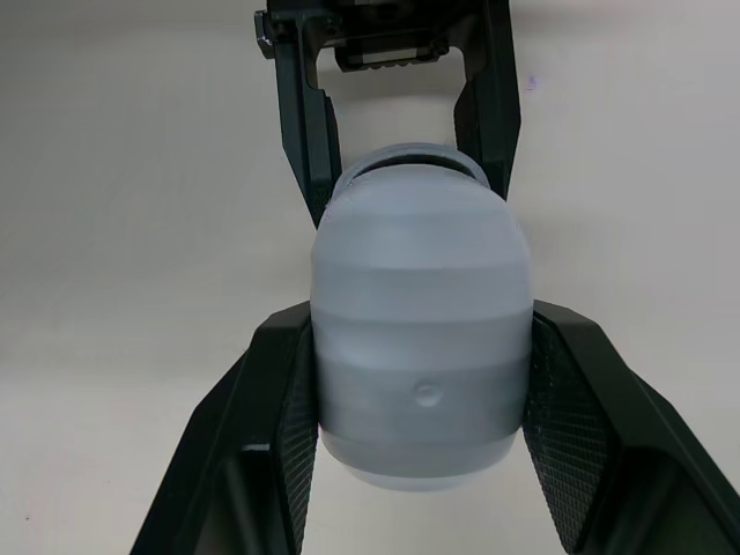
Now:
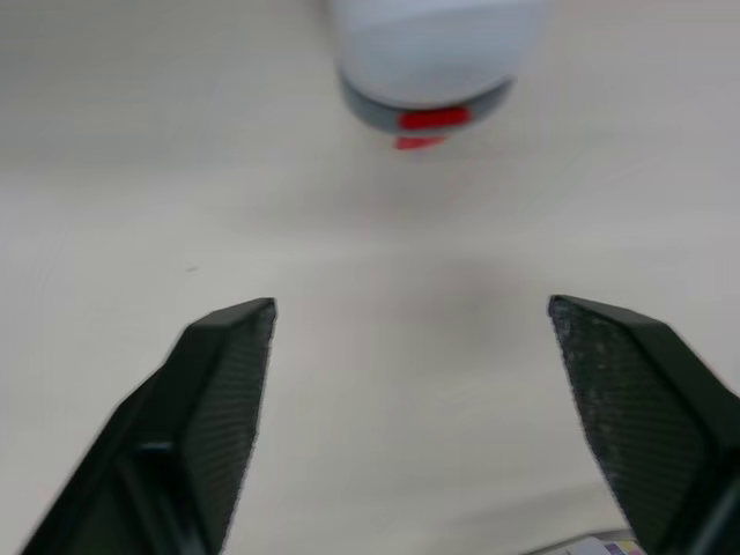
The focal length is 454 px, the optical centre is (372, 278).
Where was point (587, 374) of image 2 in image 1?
on the gripper
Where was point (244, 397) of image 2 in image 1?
on the gripper
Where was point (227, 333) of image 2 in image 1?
on the gripper
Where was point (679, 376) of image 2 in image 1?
on the gripper
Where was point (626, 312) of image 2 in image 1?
on the gripper
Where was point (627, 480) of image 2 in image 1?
on the gripper
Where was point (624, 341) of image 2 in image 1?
on the gripper
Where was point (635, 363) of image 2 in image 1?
on the gripper
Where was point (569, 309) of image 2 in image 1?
on the gripper
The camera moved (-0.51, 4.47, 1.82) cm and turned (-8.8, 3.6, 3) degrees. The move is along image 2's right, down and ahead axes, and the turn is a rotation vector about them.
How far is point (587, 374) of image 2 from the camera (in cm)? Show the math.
In image 1: it moves with the camera, so can't triangulate
Depth by eye ≈ 8.6 cm
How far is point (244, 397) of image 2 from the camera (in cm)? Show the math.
In image 1: it moves with the camera, so can't triangulate
Depth by eye ≈ 7.8 cm
